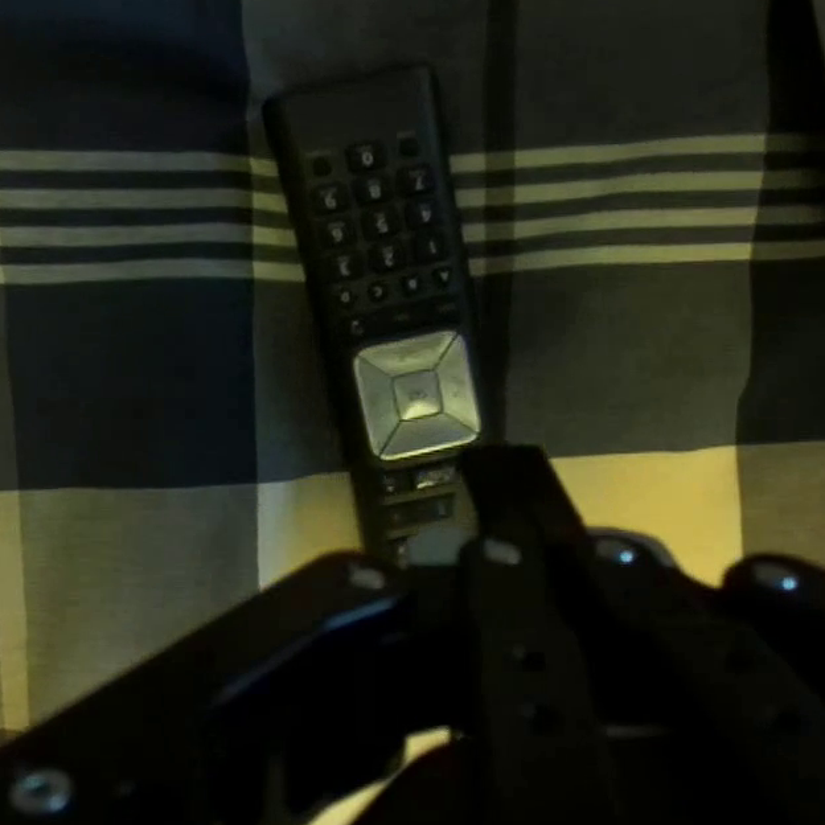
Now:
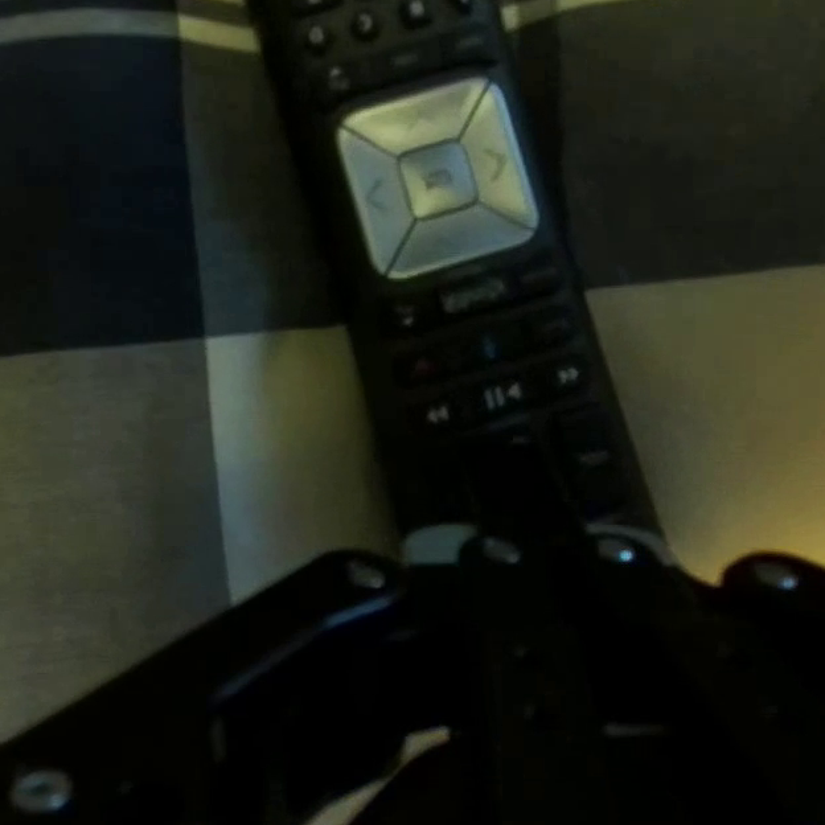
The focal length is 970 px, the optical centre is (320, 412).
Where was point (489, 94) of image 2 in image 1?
[456, 341]
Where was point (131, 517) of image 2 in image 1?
[198, 592]
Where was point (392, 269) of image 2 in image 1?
[382, 453]
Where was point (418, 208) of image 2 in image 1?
[403, 413]
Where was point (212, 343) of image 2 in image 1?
[261, 486]
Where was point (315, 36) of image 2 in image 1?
[344, 297]
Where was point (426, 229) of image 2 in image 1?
[407, 427]
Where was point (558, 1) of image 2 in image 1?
[514, 263]
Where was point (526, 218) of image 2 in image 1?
[473, 425]
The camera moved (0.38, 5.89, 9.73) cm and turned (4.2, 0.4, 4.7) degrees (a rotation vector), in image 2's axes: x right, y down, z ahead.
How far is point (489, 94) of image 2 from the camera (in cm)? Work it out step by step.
In image 1: (456, 341)
Lens distortion: small
With the camera's turn undone = (456, 341) rotated by (-4.2, -0.4, -4.7) degrees = (445, 402)
Disparity in y = 402 - 94 = 308 px
Pixels from centre = 402 - 412 = -10 px
Depth = (focal length * move down - pixels from centre * move ahead) / disparity = (970 * 5.89 - (-10) * 9.73) / 308 = (5713.3 - (-97.3)) / 308 = 5810.6 / 308 = 18.9 cm
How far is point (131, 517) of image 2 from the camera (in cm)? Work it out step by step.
In image 1: (198, 592)
Lens distortion: small
With the camera's turn undone = (198, 592) rotated by (-4.2, -0.4, -4.7) degrees = (207, 677)
Disparity in y = 677 - 517 = 160 px
Pixels from centre = 677 - 412 = 265 px
Depth = (focal length * move down - pixels from centre * move ahead) / disparity = (970 * 5.89 - 265 * 9.73) / 160 = (5713.3 - 2578.45) / 160 = 3134.85 / 160 = 19.6 cm
